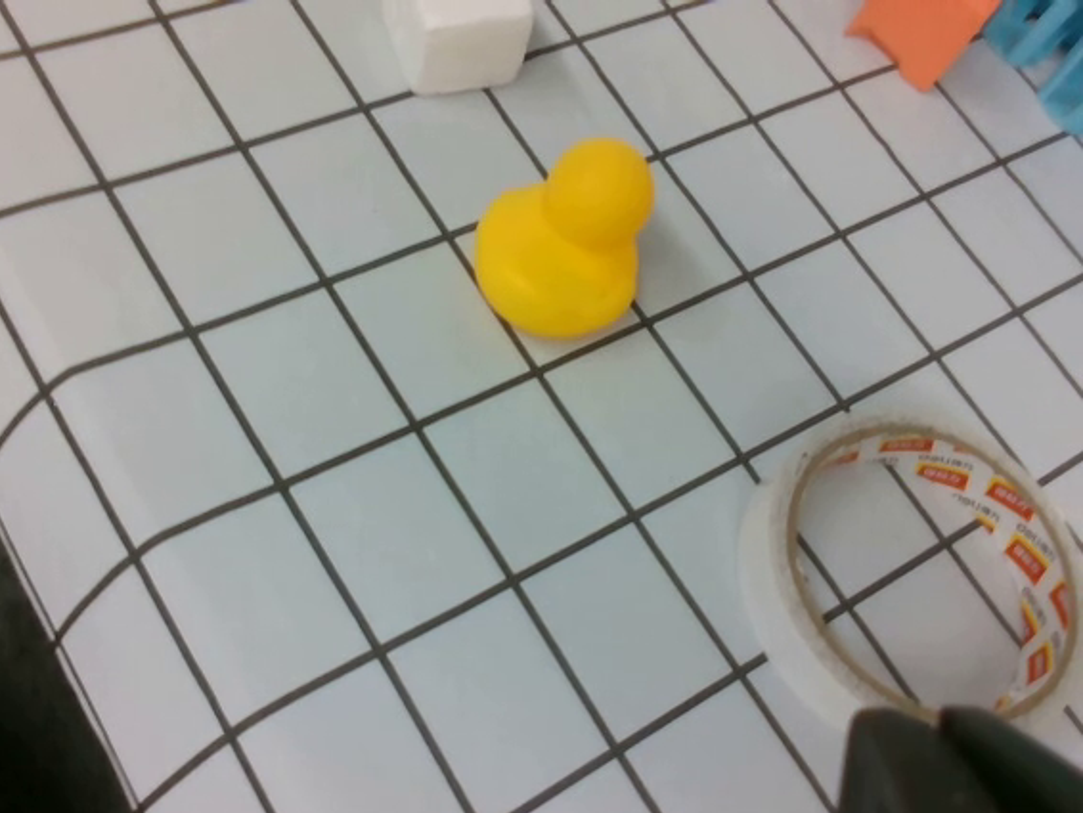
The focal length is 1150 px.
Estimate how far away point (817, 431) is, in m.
0.318
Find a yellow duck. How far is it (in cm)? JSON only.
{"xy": [567, 238], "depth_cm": 30.9}
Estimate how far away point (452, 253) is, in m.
0.333
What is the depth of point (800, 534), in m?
0.323
